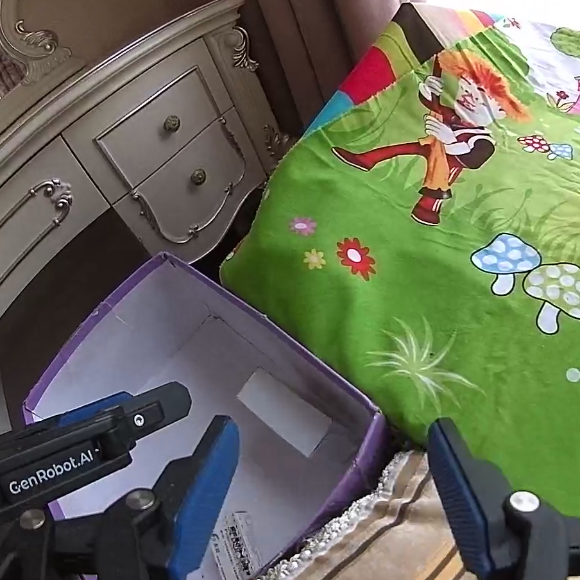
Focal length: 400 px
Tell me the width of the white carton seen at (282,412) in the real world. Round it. Approximately 0.04 m.
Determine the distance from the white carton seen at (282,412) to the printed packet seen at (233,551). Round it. Approximately 0.13 m.
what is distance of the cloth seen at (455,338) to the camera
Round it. Approximately 0.25 m.
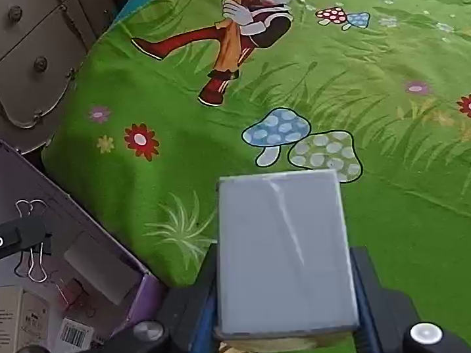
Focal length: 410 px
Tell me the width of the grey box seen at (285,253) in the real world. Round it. Approximately 0.03 m.
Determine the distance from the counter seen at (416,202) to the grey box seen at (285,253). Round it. Approximately 0.20 m.
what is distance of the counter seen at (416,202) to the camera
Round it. Approximately 0.27 m.
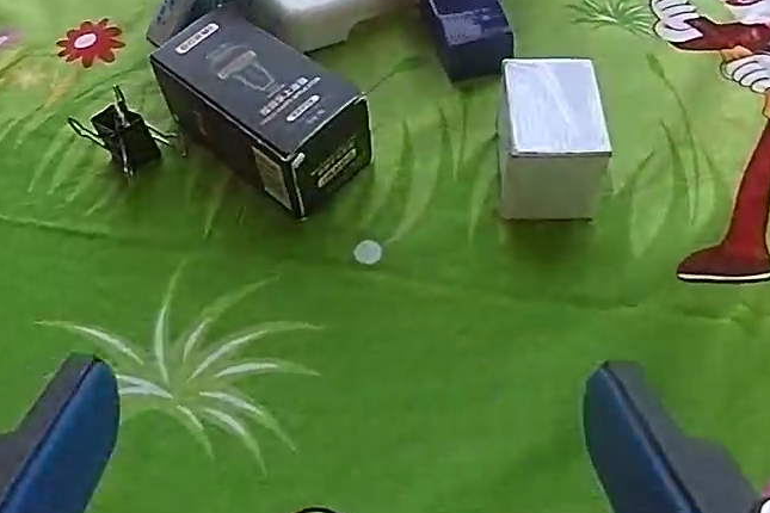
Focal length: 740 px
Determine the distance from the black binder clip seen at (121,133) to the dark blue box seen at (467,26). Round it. Approximately 0.15 m.
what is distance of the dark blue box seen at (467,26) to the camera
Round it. Approximately 0.30 m.
